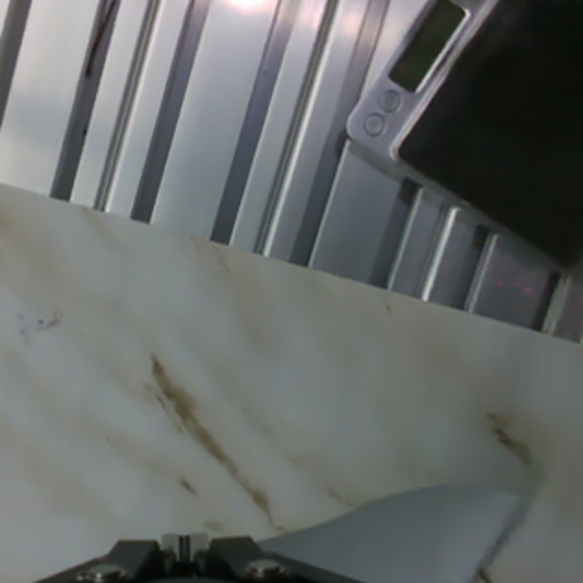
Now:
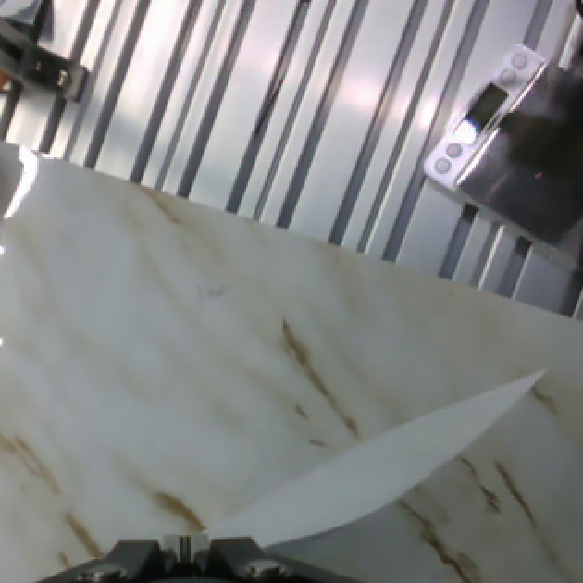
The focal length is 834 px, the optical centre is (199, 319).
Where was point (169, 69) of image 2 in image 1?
out of view
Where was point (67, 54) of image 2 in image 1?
out of view
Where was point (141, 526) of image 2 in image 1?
out of view
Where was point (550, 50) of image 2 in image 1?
out of view
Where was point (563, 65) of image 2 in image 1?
out of view
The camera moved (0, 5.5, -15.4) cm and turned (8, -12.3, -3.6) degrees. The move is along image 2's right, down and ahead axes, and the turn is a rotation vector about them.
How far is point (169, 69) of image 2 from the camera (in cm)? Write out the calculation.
Same point in image 1: out of view, so can't triangulate
Depth ≈ 63.8 cm
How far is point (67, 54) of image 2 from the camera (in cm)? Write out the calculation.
Same point in image 1: out of view, so can't triangulate
Depth ≈ 65.8 cm
